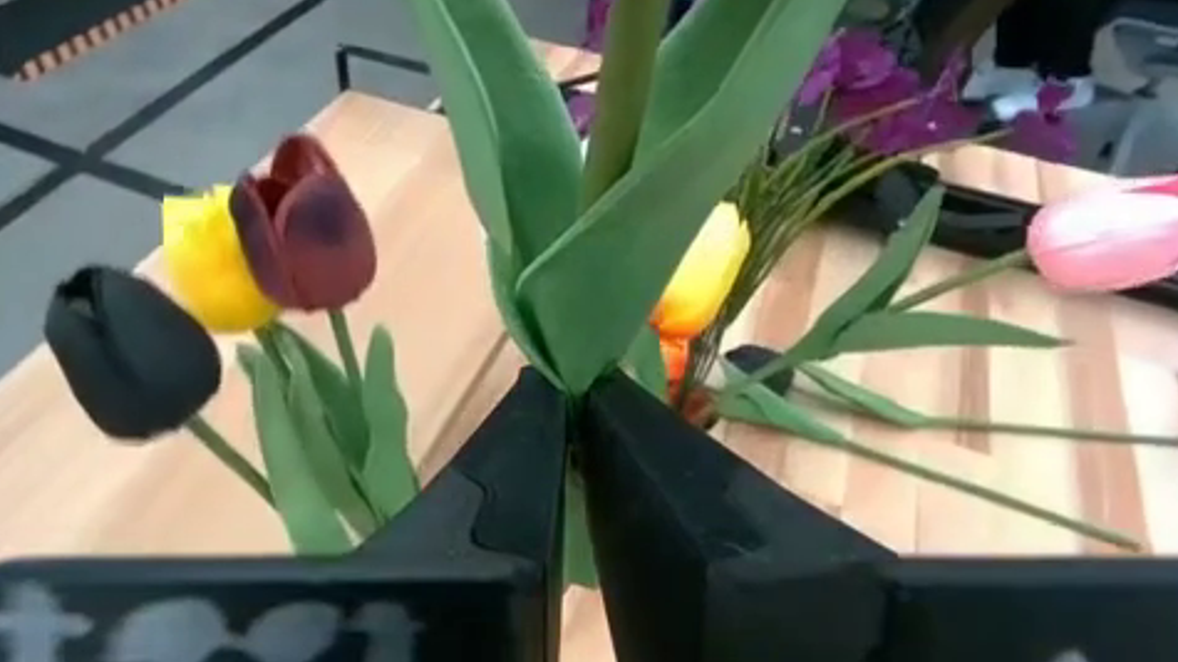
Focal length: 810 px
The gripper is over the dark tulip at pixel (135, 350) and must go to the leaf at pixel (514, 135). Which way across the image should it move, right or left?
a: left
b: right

b

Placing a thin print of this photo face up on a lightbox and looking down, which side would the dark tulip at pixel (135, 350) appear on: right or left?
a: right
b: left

b

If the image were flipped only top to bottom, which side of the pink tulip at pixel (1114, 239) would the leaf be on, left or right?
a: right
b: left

b

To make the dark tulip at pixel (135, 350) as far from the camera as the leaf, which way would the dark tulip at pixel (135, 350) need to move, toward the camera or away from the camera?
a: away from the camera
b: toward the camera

b

